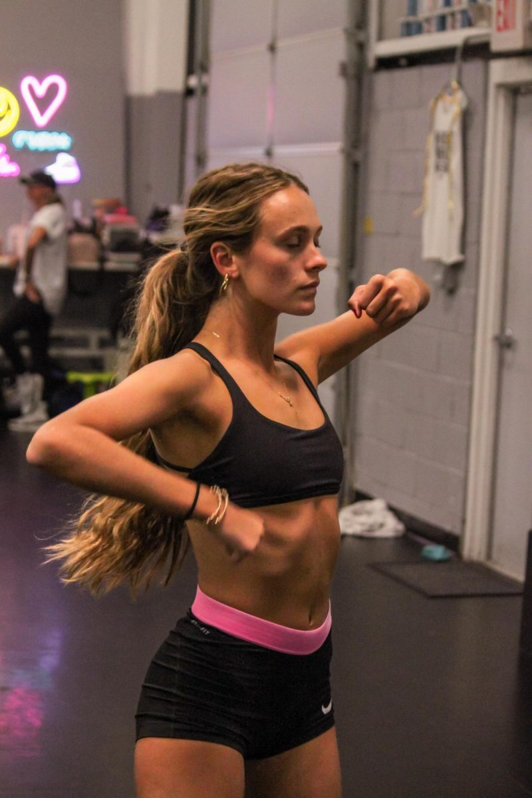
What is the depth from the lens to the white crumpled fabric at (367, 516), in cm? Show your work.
Edges: (339, 525), (404, 525)
True size parallel to the image plane ≈ 34.4 cm
Size in pixels = 404 − 339 = 65 px
Focal length ≈ 1160 px
Depth = focal length × true size ÷ size in pixels = 1160 × 34.4 ÷ 65 = 613.9 cm
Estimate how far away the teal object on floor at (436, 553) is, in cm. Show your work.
Edges: (421, 551), (452, 555)
True size parallel to the image plane ≈ 15.3 cm
Size in pixels = √((452 − 421)² + (555 − 551)²) = 31 px
Depth = focal length × true size ÷ size in pixels = 1160 × 15.3 ÷ 31 = 572.5 cm
